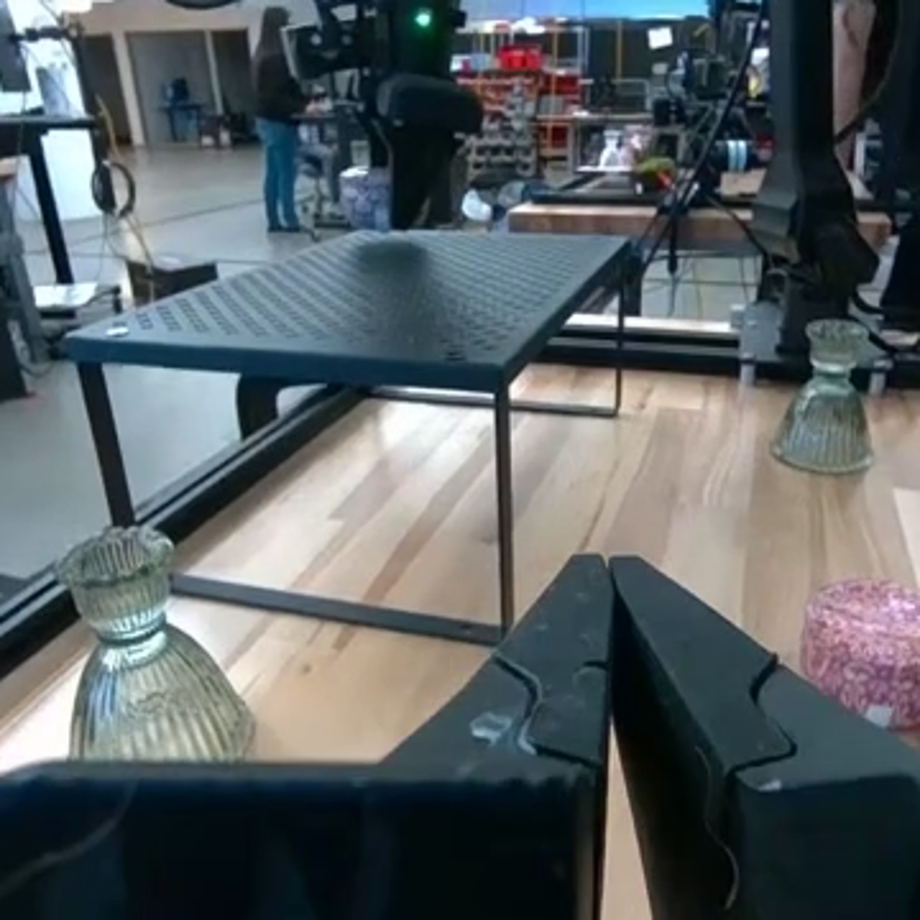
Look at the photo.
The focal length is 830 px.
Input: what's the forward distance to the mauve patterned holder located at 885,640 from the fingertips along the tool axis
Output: 18.3 centimeters
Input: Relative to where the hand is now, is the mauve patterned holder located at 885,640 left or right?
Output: right
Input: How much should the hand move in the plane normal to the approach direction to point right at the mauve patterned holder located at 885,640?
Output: 12.4 centimeters to the right, 11.6 centimeters down
